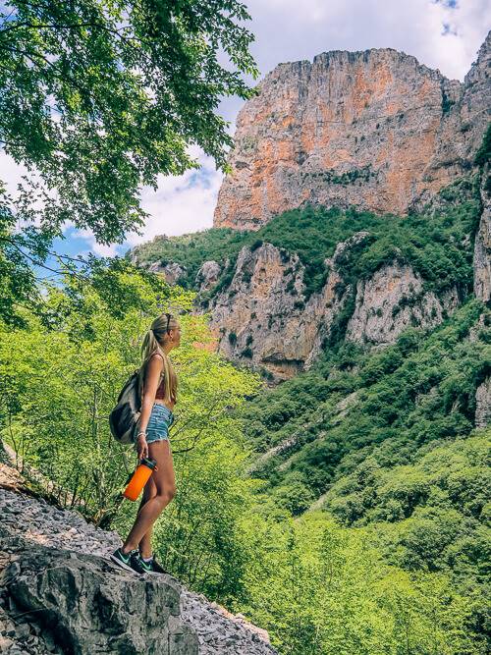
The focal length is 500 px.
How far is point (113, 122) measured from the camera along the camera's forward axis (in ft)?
22.1

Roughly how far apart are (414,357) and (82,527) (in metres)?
77.6

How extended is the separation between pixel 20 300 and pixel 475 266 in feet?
249

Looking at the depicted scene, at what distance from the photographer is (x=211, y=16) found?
5.65m

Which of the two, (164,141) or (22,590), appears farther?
(164,141)

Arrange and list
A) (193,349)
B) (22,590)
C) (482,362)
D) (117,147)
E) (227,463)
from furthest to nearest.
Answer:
(482,362) → (227,463) → (193,349) → (117,147) → (22,590)

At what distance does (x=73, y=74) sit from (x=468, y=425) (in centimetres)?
5744

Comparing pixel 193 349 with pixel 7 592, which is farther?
pixel 193 349

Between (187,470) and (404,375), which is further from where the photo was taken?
(404,375)

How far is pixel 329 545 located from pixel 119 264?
60.8 feet

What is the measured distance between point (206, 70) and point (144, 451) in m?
4.67

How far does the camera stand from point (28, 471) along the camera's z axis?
39.2 ft

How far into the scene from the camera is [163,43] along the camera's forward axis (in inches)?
230

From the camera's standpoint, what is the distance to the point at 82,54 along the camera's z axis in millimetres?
6301

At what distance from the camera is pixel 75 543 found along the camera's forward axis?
6.76 metres

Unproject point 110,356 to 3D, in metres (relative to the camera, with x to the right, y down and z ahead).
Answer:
(-2.92, 0.64, 10.81)

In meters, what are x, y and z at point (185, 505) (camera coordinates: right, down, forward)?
(-1.93, 5.69, 15.99)

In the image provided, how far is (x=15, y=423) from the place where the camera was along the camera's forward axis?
1324 centimetres

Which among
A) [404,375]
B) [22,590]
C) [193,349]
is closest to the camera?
[22,590]

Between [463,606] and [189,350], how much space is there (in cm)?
1935

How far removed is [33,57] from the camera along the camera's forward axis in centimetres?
691

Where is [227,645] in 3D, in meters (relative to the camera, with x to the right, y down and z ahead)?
(-0.23, 4.05, 6.36)

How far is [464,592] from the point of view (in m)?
27.4
